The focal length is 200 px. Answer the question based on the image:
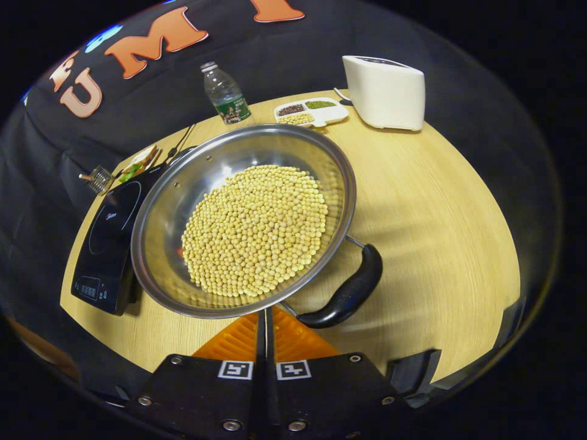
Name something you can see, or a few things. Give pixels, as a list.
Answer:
- handle (345, 293)
- pot (244, 220)

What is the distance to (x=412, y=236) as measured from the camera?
19.1 centimetres

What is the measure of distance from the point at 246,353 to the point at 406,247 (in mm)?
188

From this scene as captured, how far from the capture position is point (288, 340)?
9.3 cm

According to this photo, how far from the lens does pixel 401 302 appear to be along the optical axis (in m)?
0.154

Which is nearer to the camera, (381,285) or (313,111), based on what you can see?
(381,285)

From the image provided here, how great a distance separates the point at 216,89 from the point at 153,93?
481 mm

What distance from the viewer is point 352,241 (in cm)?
19.9

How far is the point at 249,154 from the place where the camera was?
0.257 metres

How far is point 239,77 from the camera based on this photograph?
479 millimetres

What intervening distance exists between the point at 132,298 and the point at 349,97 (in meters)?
0.715

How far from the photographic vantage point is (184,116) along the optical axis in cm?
56.5

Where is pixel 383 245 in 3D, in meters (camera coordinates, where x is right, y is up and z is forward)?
(0.098, -0.030, 0.194)

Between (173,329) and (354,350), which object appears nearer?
(354,350)

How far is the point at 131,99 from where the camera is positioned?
408 mm

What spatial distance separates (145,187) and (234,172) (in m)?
0.194

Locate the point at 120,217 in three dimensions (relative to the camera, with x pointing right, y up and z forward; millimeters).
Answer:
(-315, 9, 254)

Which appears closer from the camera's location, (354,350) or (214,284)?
(354,350)
